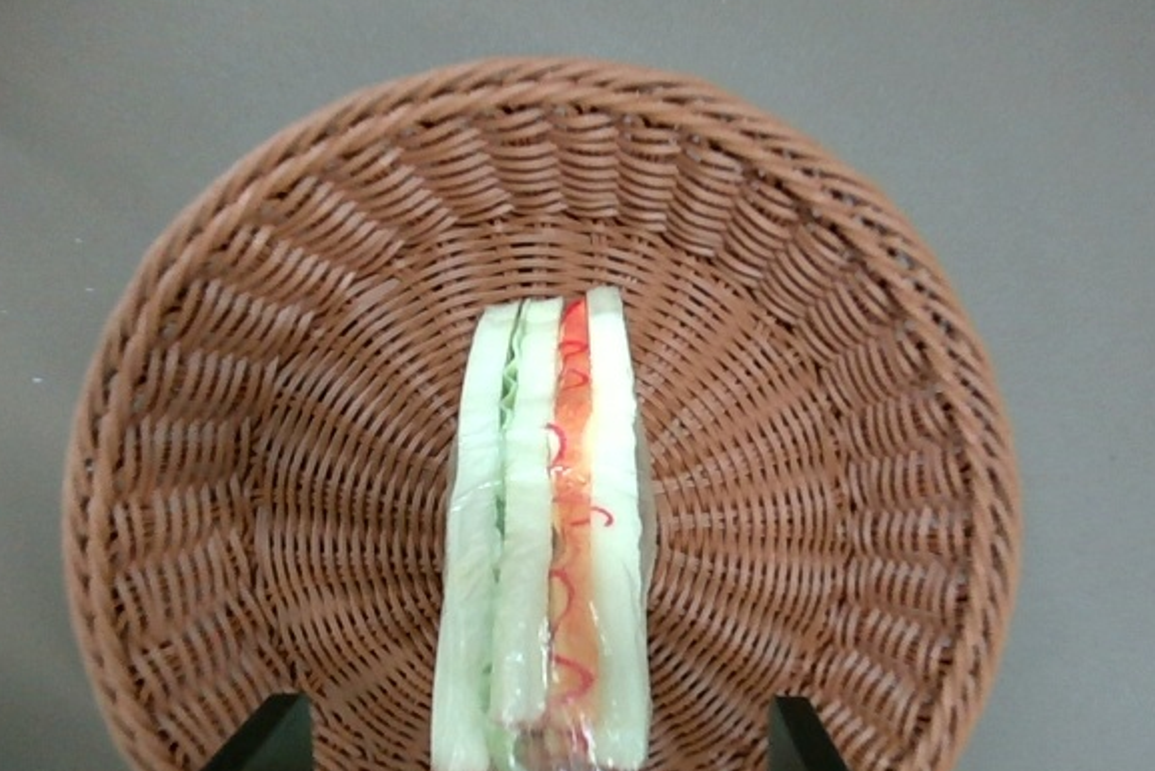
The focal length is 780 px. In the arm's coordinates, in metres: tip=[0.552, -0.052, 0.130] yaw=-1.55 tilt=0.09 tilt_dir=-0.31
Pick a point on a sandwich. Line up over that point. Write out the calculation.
Sandwich: at (543, 561)
Where the gripper would land: (547, 697)
Error right in the image ≈ -0.001 m
Error up in the image ≈ 0.026 m
Image right, in the arm's axes = (cos(yaw), sin(yaw)) = (cos(-1.55), sin(-1.55)) = (0.021, -1.000)
Image up, in the arm's axes = (-sin(yaw), cos(yaw)) = (1.000, 0.021)
Move = error right · image right + error up · image up = -0.001 · (0.021, -1.000) + 0.026 · (1.000, 0.021) = (0.026, 0.002) m
Target = tip + move = (0.552, -0.052) + (0.026, 0.002) = (0.578, -0.050) m
Length of the move = √(0.026² + 0.002²) = 0.026 m
Lined up to begin with (within 0.02 m)? 0.026 ≥ 0.02, so no
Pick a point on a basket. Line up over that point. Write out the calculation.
Basket: at (221, 471)
Where the gripper would land: (547, 697)
Error right in the image ≈ -0.117 m
Error up in the image ≈ 0.039 m
Image right, in the arm's axes = (cos(yaw), sin(yaw)) = (cos(-1.55), sin(-1.55)) = (0.021, -1.000)
Image up, in the arm's axes = (-sin(yaw), cos(yaw)) = (1.000, 0.021)
Move = error right · image right + error up · image up = -0.117 · (0.021, -1.000) + 0.039 · (1.000, 0.021) = (0.037, 0.118) m
Target = tip + move = (0.552, -0.052) + (0.037, 0.118) = (0.589, 0.066) m
Length of the move = √(0.037² + 0.118²) = 0.124 m
Lined up to begin with (within 0.02 m)? 0.124 ≥ 0.02, so no
